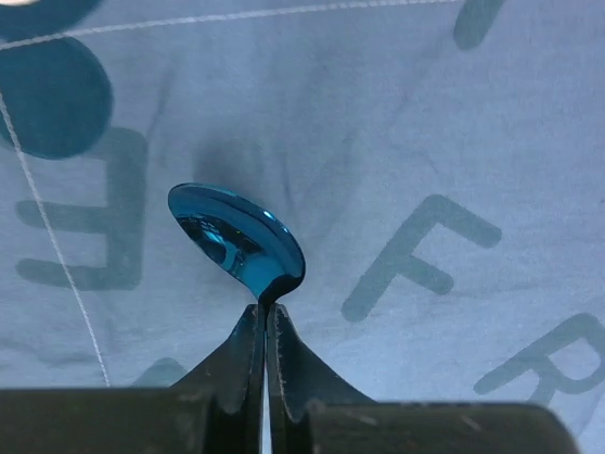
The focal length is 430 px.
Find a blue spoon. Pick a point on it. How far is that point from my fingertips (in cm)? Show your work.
Where the fingertips would meet: pixel (266, 316), depth ≈ 14.9 cm
Blue spoon: pixel (237, 234), depth ≈ 13.1 cm
Forward = object depth - fingertip depth = 13.1 - 14.9 = -1.8 cm
Right of the fingertips ≈ -0.9 cm
Down from the fingertips ≈ -2.8 cm
Distance = sqrt(forward^2 + right^2 + down^2) = sqrt((-1.8)^2 + (-0.9)^2 + (-2.8)^2) = 3.4 cm
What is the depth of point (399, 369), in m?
0.181
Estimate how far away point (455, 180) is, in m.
0.138
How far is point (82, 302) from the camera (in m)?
0.151
